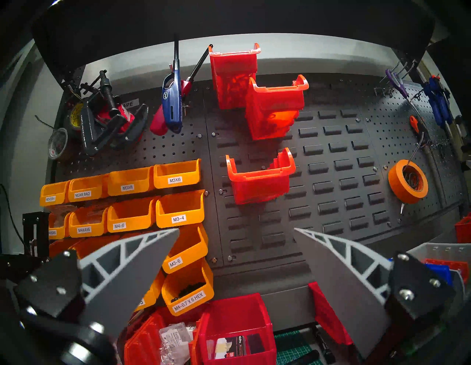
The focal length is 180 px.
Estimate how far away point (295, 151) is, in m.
0.447
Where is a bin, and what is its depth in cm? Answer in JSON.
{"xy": [272, 109], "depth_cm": 32.3}
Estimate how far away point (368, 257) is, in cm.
6.6
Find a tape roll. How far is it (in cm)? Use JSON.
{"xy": [411, 191], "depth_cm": 37.0}
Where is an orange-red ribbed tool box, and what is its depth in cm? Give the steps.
Location: (256, 187)
Edge pixels: (230, 180), (294, 172)
Size in the image = sqrt((294 - 230)^2 + (180 - 172)^2) = 64 px
Real size ≈ 9.8 cm
Depth = focal length * real size / size in the image = 180 * 9.8 / 64 = 27.6 cm
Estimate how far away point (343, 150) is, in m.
0.456
